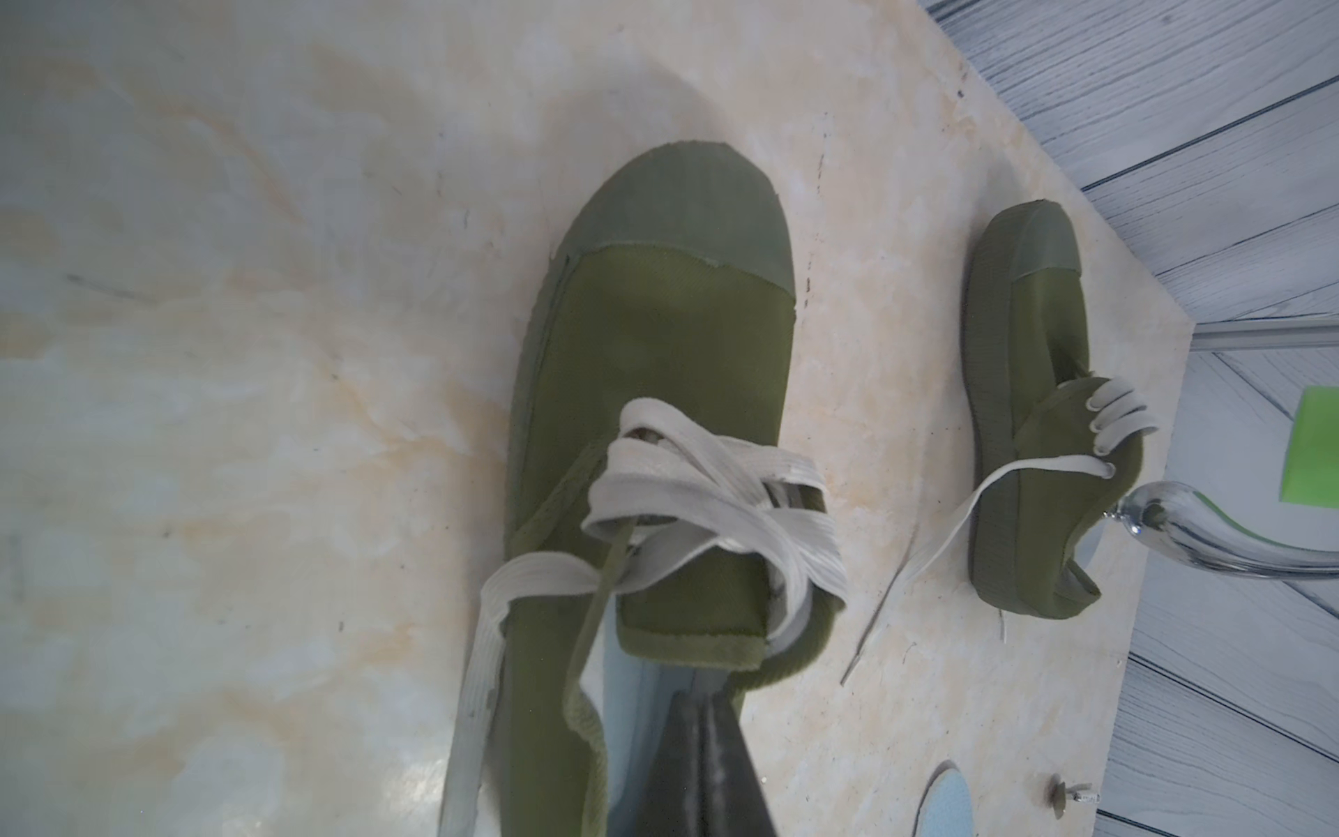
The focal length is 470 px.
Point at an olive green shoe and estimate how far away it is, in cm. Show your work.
Location: (1048, 411)
Edge pixels: (1052, 202), (1067, 617)
Span in the image = √((1067 − 1052)² + (617 − 202)²) = 415 px
True span ≈ 25.3 cm
Depth = focal length × true span / span in the image = 470 × 25.3 / 415 = 28.7 cm
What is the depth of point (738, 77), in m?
0.195
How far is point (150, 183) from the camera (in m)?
0.111
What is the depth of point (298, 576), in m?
0.134
